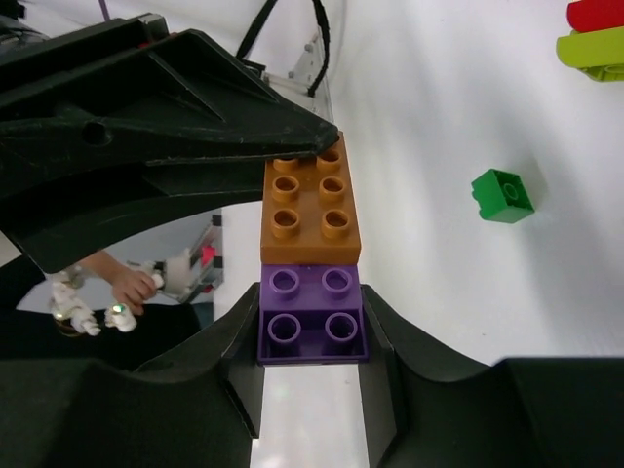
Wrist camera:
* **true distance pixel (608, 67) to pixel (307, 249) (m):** 0.21
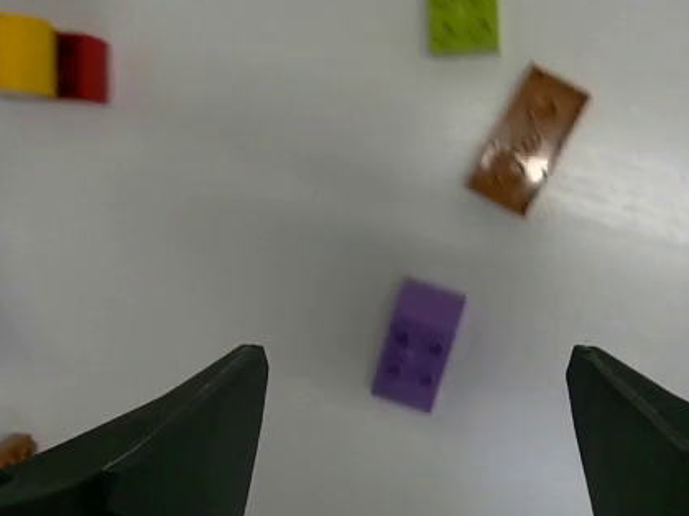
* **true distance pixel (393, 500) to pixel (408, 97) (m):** 0.21
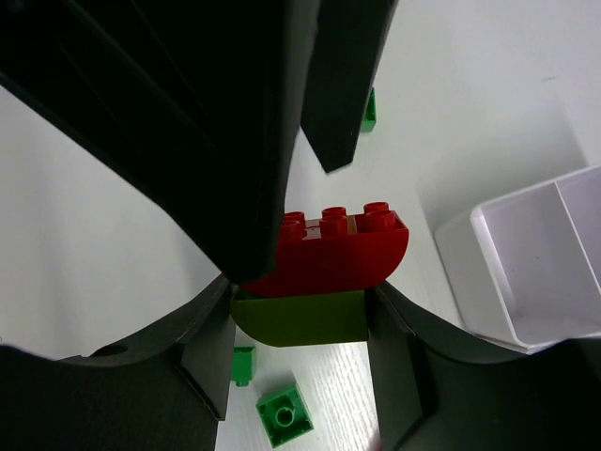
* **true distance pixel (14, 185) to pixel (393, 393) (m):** 0.34
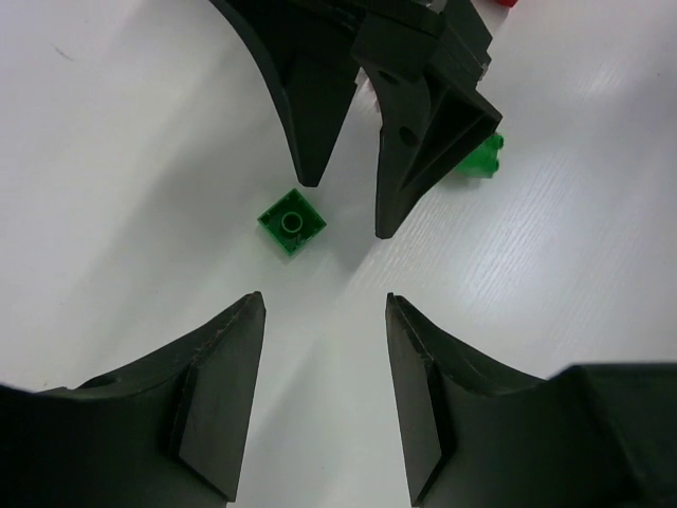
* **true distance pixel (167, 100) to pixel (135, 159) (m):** 0.05
